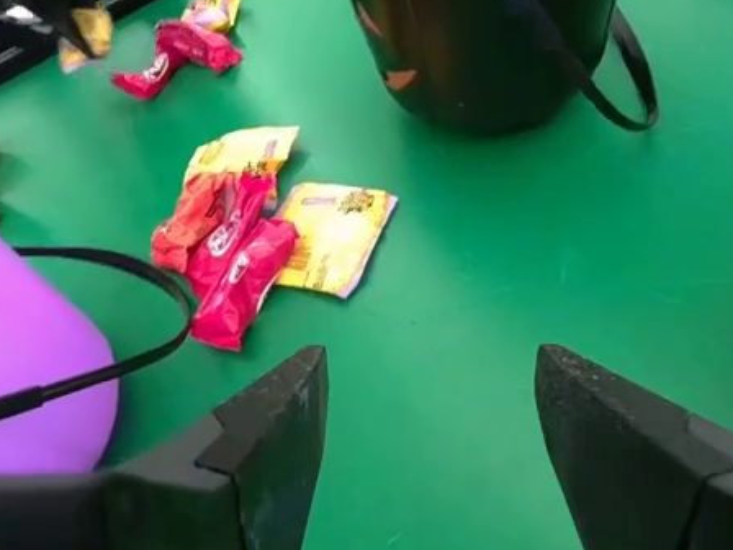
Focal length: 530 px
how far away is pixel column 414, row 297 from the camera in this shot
roughly 29.9 cm
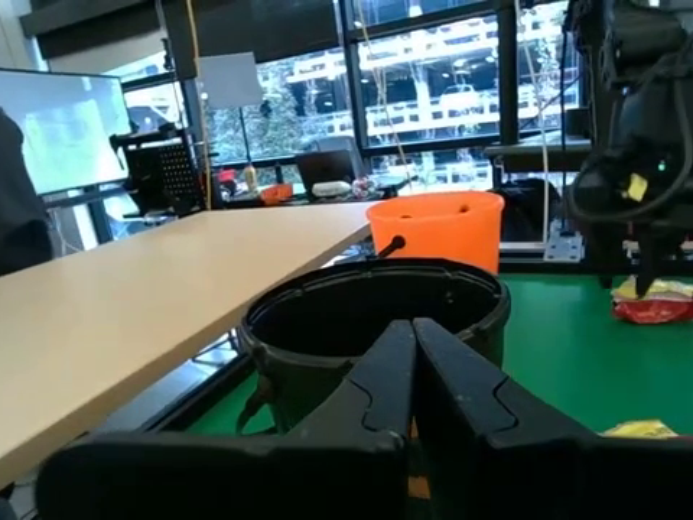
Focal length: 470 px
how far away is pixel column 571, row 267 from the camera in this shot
roughly 66.7 cm
